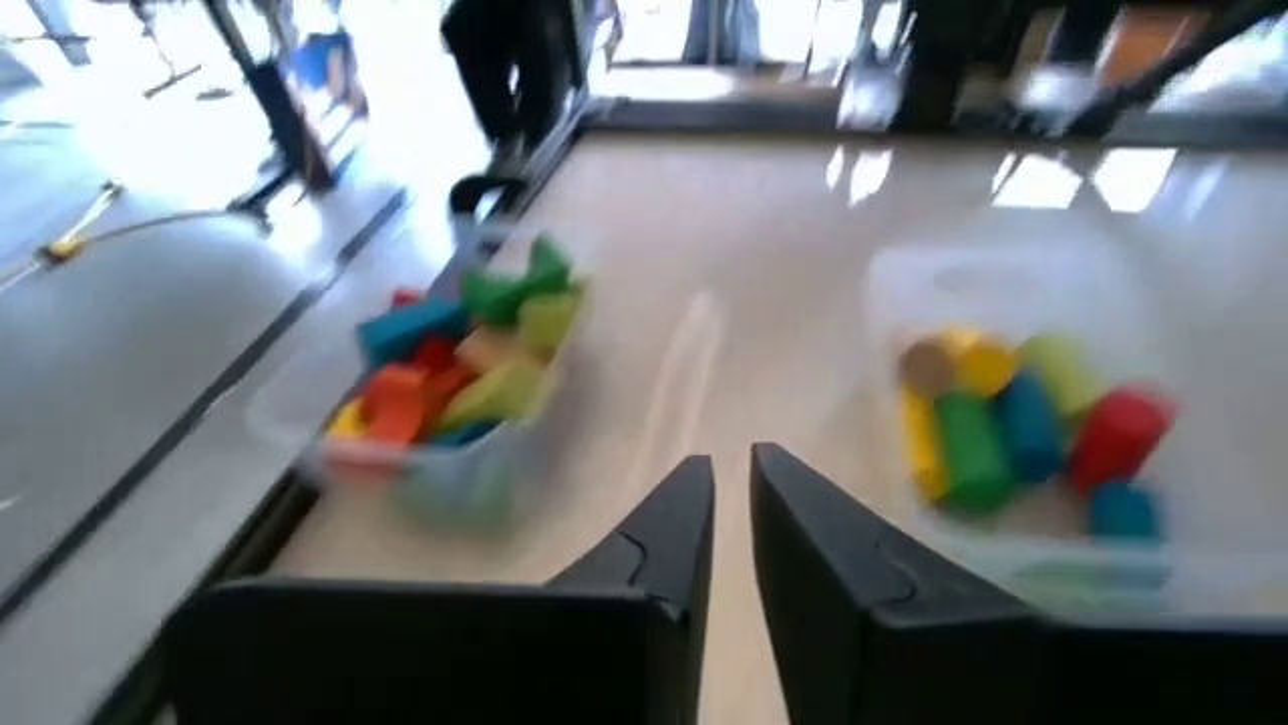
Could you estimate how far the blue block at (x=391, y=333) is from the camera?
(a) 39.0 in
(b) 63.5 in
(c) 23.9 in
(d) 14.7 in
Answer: d
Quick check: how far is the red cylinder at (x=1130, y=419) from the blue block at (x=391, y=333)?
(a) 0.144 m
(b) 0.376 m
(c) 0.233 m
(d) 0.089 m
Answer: b
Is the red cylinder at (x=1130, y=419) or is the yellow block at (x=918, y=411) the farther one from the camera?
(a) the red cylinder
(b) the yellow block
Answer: b
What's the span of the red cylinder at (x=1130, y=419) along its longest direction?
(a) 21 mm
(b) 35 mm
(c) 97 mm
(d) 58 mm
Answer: d
